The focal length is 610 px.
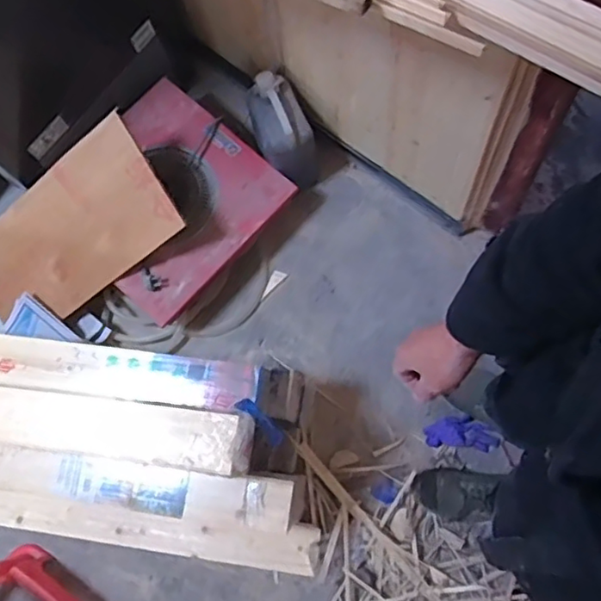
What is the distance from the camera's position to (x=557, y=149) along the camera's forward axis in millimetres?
1611

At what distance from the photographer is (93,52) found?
151.3cm

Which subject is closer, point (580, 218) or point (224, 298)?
point (580, 218)

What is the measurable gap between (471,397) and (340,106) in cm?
73.6

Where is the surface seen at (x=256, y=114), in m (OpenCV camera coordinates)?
(-0.106, -0.443, 1.446)

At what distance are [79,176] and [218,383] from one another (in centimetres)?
61.6

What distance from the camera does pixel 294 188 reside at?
57.49 inches

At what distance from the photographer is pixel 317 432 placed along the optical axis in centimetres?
142.9

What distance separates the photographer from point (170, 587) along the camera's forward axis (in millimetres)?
1413

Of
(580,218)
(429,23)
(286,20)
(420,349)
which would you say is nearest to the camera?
(580,218)

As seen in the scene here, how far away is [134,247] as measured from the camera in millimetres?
1410

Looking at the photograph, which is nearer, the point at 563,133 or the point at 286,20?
the point at 286,20

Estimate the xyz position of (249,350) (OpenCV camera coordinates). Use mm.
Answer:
(-130, 125, 1532)

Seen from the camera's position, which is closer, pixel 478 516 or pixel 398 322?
pixel 478 516

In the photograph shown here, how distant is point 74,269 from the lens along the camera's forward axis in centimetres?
148.3

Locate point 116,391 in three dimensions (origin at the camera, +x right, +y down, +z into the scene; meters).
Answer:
(-0.355, 0.176, 1.170)

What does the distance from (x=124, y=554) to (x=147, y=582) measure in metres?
0.085

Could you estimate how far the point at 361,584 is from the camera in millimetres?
1321

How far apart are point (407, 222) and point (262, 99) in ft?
1.595

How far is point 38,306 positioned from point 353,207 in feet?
2.781

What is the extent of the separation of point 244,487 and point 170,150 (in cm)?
85.0

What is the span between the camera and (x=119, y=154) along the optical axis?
52.66 inches

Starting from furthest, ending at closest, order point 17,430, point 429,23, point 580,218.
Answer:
point 17,430 > point 429,23 > point 580,218
